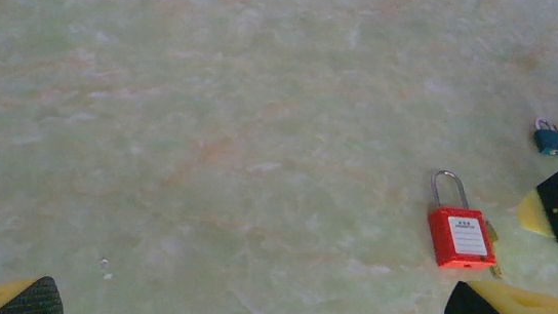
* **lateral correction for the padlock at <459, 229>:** Right by 6.5 in
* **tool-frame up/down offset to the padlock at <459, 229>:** Down by 5.6 in
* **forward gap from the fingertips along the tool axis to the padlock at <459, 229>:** 7.3 in
